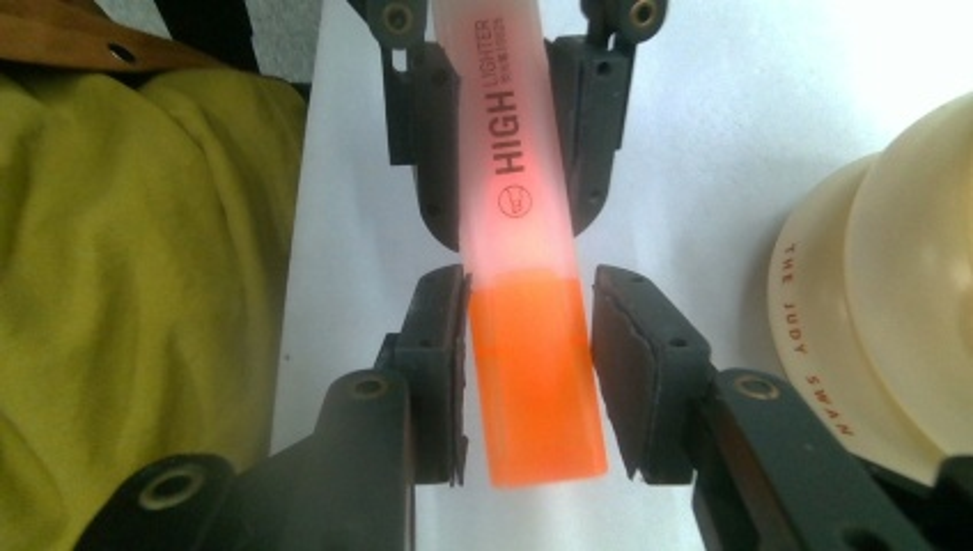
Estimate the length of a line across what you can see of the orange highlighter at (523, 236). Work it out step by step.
Real span ≈ 1.9 cm
Edge pixels: (462, 245), (569, 231)
Span in pixels = √((569 - 462)² + (245 - 231)²) = 108 px
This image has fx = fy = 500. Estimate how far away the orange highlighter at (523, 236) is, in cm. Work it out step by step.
Depth = focal length × real span / span in pixels = 500 × 1.9 / 108 = 8.8 cm
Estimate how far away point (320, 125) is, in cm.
17.1
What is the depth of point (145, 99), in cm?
26.1
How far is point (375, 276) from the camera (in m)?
0.157
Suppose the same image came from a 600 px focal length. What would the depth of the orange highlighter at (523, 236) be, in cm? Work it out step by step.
Depth = focal length × real span / span in pixels = 600 × 1.9 / 108 = 10.6 cm
